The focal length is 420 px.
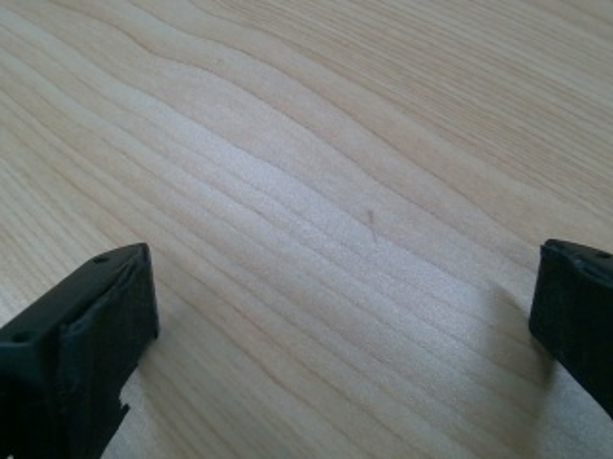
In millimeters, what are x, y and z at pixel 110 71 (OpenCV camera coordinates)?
(-65, -53, 137)

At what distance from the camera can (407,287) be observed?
0.104 m

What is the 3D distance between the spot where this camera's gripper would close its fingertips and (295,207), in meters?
0.019

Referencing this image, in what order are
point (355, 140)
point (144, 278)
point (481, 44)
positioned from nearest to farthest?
point (144, 278) → point (355, 140) → point (481, 44)

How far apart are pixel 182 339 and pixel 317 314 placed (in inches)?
1.26

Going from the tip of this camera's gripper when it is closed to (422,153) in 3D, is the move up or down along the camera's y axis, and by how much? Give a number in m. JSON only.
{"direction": "up", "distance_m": 0.031}

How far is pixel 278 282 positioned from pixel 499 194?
67 millimetres

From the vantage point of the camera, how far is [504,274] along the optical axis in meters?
0.105

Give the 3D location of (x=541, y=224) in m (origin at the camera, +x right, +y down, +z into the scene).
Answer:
(0.064, -0.001, 0.112)

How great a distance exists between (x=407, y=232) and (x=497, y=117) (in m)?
0.052

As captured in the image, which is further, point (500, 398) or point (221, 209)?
point (221, 209)

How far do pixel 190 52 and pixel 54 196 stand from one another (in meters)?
0.066

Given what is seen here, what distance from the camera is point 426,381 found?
0.306 ft

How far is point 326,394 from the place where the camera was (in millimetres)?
92

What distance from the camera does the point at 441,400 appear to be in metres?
0.091

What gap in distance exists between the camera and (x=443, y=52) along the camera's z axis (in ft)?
0.471

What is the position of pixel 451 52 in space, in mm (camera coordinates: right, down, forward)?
(50, -61, 144)

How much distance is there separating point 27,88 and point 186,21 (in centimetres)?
5.8

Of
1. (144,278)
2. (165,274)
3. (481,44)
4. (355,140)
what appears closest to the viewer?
(144,278)

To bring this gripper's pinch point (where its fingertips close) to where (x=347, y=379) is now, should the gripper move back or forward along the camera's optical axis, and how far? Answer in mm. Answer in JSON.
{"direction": "back", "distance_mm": 19}

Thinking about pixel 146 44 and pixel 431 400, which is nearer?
pixel 431 400

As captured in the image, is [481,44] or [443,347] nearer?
[443,347]

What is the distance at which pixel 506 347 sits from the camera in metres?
0.097

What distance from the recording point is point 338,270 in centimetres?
10.5

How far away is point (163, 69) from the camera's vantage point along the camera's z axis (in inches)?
5.43

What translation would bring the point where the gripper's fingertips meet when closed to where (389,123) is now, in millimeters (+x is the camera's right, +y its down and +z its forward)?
(17, -41, 16)
